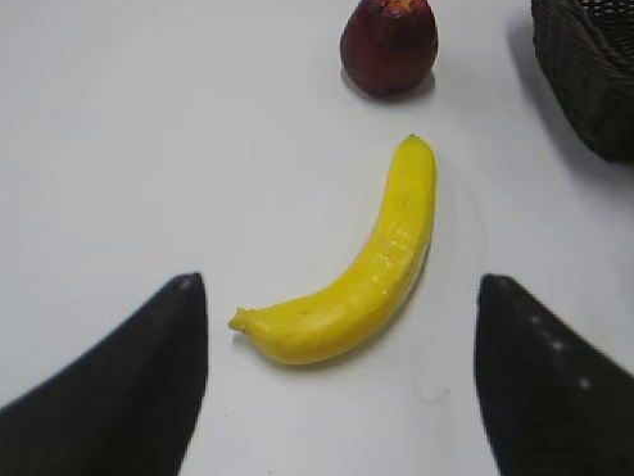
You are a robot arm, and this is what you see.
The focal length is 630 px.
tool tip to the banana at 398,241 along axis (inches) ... 9
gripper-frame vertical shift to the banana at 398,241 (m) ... 0.11 down
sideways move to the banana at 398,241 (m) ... 0.04 right
